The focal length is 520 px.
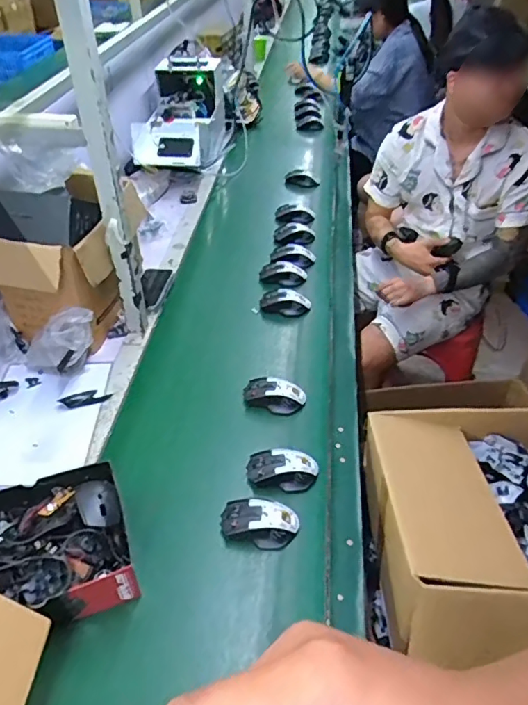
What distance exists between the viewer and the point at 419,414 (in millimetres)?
975

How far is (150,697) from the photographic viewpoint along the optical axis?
663 mm

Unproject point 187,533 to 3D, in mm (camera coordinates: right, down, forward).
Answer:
(-120, 286, 827)

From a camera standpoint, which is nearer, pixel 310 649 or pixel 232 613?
pixel 310 649

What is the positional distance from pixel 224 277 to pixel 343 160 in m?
0.680

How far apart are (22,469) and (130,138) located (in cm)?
113.5

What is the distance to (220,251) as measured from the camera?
4.706ft

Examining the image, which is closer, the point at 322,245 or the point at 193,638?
the point at 193,638

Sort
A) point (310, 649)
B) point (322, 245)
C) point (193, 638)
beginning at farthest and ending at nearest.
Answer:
point (322, 245)
point (193, 638)
point (310, 649)

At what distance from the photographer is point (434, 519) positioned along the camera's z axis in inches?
29.57

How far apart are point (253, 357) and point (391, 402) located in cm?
52.7

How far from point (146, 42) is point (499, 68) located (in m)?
1.136

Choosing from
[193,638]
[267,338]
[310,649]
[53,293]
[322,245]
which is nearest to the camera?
[310,649]

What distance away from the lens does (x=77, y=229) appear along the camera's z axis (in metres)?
0.966

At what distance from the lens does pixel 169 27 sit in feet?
5.883

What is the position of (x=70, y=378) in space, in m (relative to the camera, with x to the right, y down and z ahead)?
(-0.394, 0.053, 1.064)

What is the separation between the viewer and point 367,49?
83.80 inches

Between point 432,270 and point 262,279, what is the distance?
466mm

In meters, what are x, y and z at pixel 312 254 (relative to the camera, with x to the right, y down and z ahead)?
(0.133, -0.264, 1.416)

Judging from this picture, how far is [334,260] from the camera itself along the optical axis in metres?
1.384

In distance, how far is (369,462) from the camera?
0.990 metres

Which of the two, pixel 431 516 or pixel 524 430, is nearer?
pixel 431 516

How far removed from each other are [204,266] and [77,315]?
45.0cm
